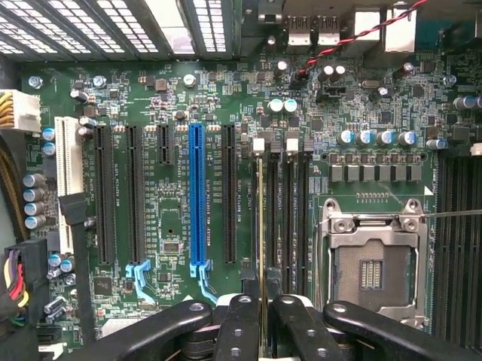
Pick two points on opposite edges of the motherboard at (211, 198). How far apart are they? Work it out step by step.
Real size: about 27.1 cm
Edge pixels: (31, 207), (437, 189)
Size in the image = sqrt((437 - 31)^2 + (207 - 189)^2) = 406 px
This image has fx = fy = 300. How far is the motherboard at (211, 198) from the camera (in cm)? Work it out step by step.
Distance = focal length * real size / size in the image = 300 * 27.1 / 406 = 20.0 cm
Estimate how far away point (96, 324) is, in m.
0.205
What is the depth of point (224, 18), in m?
0.140
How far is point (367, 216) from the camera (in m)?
0.197
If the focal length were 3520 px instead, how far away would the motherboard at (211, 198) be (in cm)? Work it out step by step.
Distance = focal length * real size / size in the image = 3520 * 27.1 / 406 = 235.0 cm
